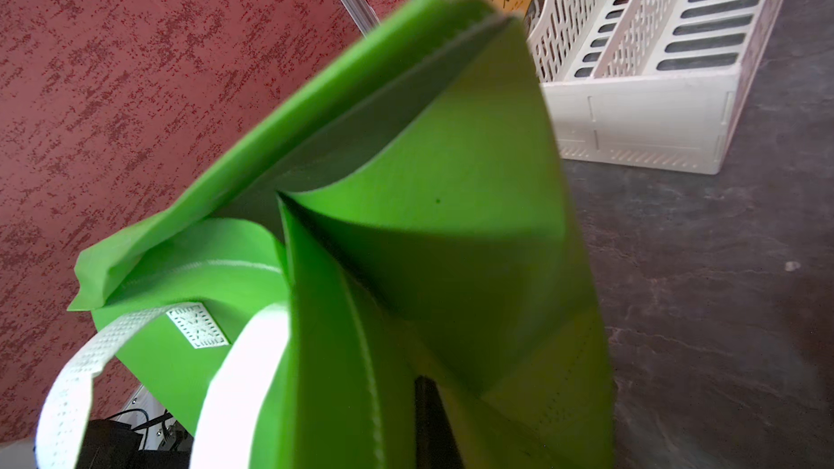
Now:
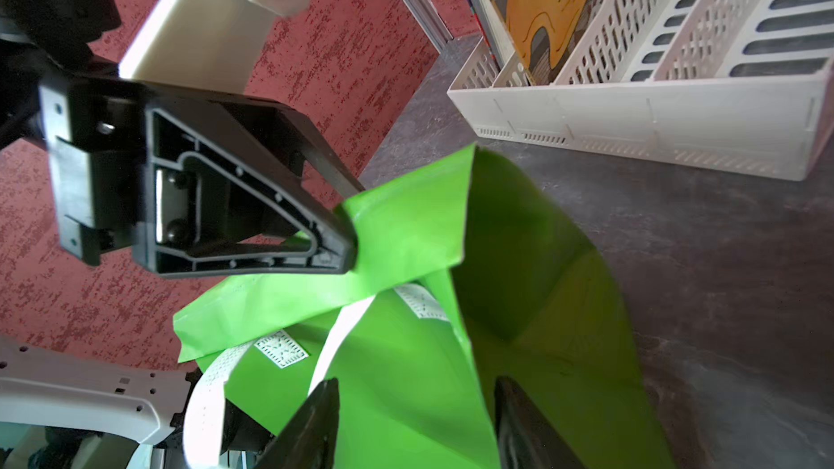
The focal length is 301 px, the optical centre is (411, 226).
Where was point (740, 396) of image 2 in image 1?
[690, 376]
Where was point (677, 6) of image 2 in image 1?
[600, 31]
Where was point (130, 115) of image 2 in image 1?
moved
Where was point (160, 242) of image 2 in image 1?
moved
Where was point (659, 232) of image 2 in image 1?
[602, 226]
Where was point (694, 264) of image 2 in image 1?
[636, 254]
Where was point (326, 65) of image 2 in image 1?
[264, 67]
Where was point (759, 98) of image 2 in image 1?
[683, 94]
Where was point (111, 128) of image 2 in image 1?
out of view
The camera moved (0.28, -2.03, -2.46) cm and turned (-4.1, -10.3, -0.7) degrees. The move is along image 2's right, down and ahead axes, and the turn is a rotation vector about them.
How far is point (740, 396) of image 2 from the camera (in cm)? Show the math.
Same point in image 1: (690, 376)
Lens distortion: small, but non-square pixels can throw off triangulation
Depth ≈ 18.4 cm
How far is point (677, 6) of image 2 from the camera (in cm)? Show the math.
Same point in image 1: (600, 31)
Lens distortion: small, but non-square pixels can throw off triangulation
Depth ≈ 33.4 cm
